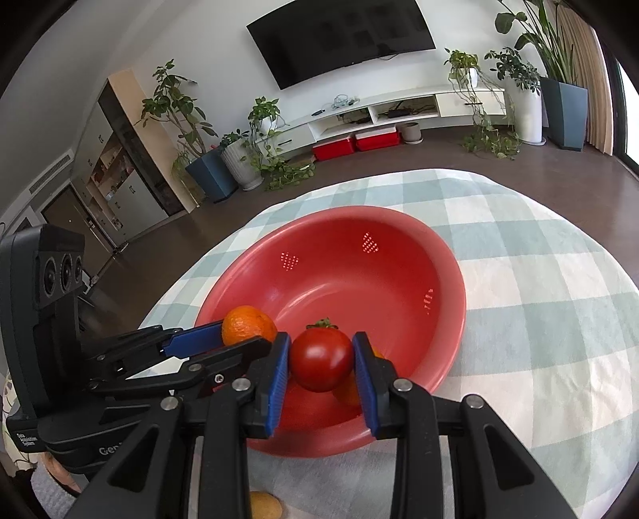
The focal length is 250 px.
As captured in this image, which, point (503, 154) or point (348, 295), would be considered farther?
point (503, 154)

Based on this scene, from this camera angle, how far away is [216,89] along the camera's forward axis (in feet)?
5.559

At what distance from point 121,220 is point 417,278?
16.506 feet

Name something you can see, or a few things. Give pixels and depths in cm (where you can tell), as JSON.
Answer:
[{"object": "checked cloth", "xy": [538, 288]}, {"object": "tomato", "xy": [321, 358], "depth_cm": 10.2}]

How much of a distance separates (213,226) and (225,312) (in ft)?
6.788

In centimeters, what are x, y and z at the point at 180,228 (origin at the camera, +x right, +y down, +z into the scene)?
(-164.0, -57.9, 250.1)

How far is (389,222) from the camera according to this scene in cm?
18.1

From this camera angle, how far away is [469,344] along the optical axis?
14.4 centimetres

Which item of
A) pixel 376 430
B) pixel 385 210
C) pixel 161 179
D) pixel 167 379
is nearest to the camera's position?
pixel 376 430

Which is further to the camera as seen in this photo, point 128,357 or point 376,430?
point 128,357

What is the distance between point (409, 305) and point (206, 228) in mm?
2219

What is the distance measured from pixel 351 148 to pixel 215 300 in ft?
6.523

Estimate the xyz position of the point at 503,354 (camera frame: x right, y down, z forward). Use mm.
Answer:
(124, 52, 126)

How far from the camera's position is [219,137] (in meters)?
2.085

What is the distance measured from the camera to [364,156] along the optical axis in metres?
1.726

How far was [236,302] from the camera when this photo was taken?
0.210 m

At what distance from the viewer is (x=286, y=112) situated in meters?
1.829

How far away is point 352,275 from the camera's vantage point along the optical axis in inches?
8.78
